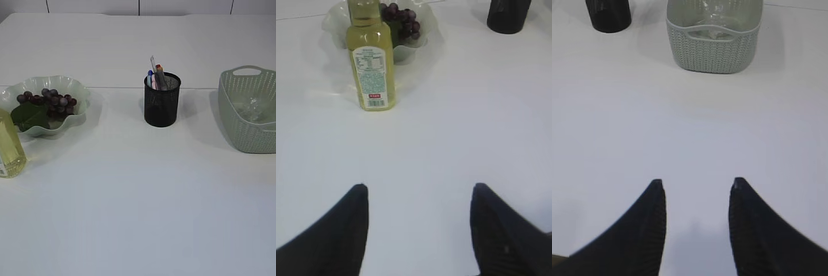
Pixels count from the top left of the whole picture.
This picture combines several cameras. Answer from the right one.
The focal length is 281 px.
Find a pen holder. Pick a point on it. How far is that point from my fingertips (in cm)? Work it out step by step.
Where the fingertips would meet: pixel (696, 186), depth ≈ 12.1 cm
Pen holder: pixel (607, 14), depth ≈ 53.7 cm
Ahead = object depth - fingertip depth = 53.7 - 12.1 = 41.6 cm
Right of the fingertips ≈ -17.2 cm
Down from the fingertips ≈ -23.8 cm
Total distance = √(ahead² + right² + down²) = √(41.6² + (-17.2)² + (-23.8)²) = 50.9 cm
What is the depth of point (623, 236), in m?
0.076
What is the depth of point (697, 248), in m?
0.316
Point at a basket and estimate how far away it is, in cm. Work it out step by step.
Position in the image: (712, 55)
Opposite edges: (668, 36), (757, 36)
Apparent span = 757 - 668 = 89 px
Actual span ≈ 13.8 cm
Distance from the camera = focal length · actual span / apparent span = 281 · 13.8 / 89 = 43.6 cm
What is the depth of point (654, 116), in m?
0.431
